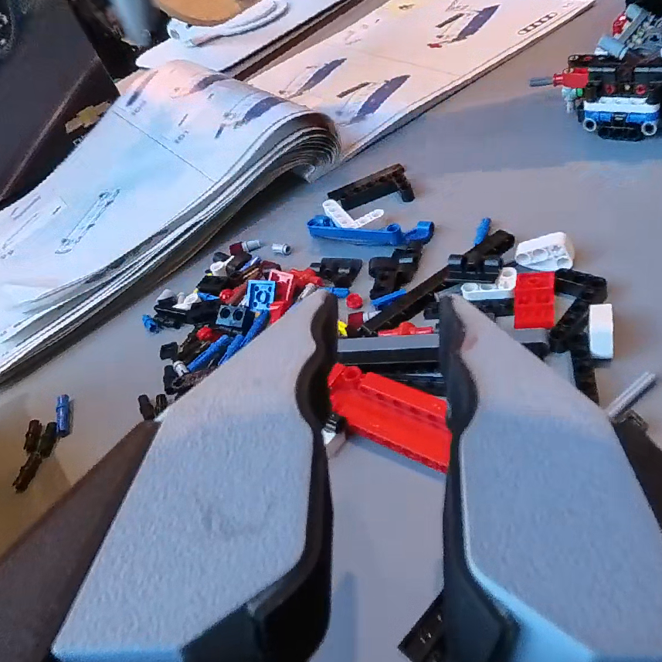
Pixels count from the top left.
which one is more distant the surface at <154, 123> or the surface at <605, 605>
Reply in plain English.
Of the two, the surface at <154, 123> and the surface at <605, 605>, the farther is the surface at <154, 123>.

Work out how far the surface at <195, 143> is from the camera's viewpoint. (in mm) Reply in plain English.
The surface at <195, 143> is at a depth of 419 millimetres.

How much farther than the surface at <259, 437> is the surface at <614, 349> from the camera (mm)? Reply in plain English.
Taking the surface at <259, 437> as the reference, the surface at <614, 349> is farther away by 139 millimetres.

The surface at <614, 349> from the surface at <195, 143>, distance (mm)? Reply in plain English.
The straight-line distance between the surface at <614, 349> and the surface at <195, 143> is 300 millimetres.

